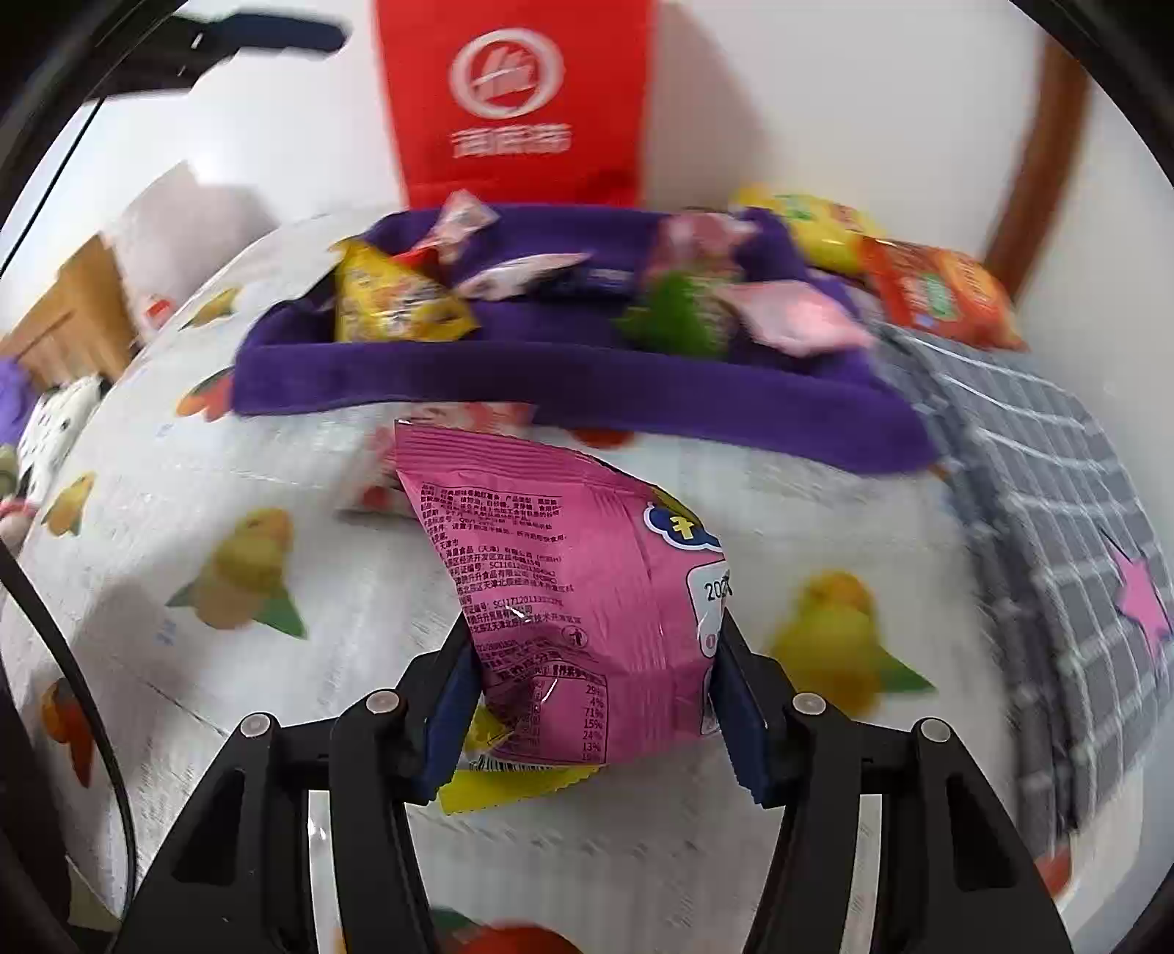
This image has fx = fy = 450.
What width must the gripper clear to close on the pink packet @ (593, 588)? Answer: 0.057 metres
